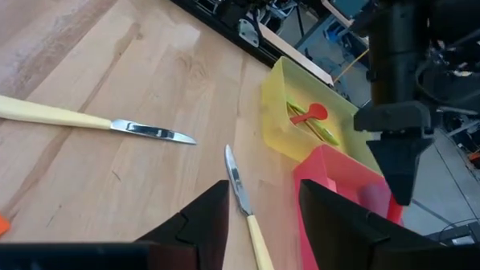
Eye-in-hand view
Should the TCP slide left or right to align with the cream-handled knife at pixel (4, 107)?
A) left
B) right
A

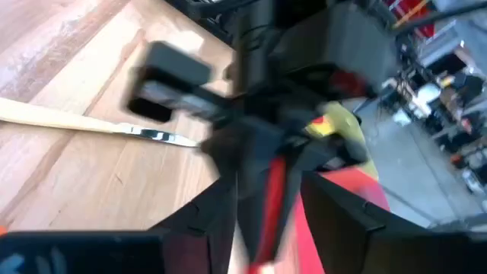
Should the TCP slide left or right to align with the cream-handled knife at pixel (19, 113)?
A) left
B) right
A

